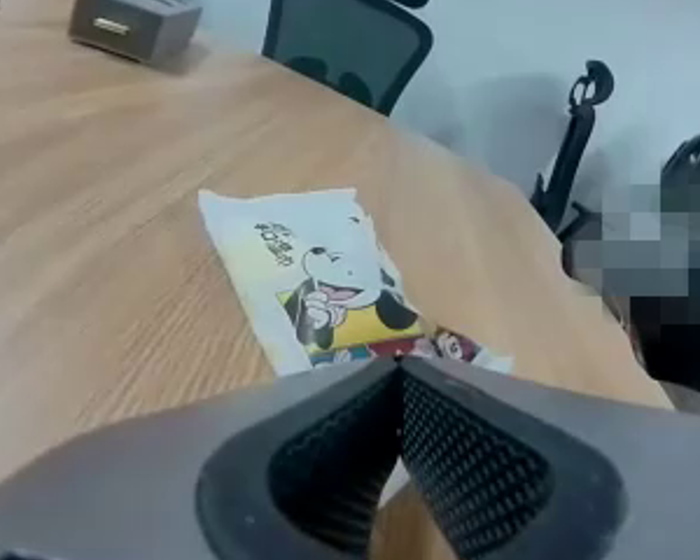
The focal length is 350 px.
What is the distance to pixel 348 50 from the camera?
90.4cm

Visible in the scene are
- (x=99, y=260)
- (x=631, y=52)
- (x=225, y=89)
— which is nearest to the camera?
(x=99, y=260)

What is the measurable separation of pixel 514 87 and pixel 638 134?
713 mm

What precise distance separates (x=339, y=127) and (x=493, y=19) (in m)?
1.20

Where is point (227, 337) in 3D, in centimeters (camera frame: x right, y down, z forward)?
(-5.8, 2.8, 17.0)

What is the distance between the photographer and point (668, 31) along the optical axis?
0.96m

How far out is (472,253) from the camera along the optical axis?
363mm

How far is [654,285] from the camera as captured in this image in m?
0.12

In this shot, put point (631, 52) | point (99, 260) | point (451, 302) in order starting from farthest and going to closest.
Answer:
1. point (631, 52)
2. point (451, 302)
3. point (99, 260)

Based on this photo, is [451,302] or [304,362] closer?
[304,362]

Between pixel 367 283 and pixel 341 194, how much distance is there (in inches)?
4.18

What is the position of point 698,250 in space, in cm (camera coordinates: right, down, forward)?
(14.0, -0.3, 10.5)

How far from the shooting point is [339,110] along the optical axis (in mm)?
590

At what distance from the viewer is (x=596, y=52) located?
110.7 cm

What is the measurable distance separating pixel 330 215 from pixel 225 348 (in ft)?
0.34

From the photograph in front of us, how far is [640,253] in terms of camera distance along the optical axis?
12.0 cm

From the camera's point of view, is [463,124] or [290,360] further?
[463,124]

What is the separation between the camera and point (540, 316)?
12.54 inches

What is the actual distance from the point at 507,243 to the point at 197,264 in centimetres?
37.9

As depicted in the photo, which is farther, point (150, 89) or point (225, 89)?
point (225, 89)

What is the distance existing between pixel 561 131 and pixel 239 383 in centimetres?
172.0

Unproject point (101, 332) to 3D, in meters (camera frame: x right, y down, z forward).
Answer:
(-0.105, 0.027, 0.140)

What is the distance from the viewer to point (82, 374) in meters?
0.12
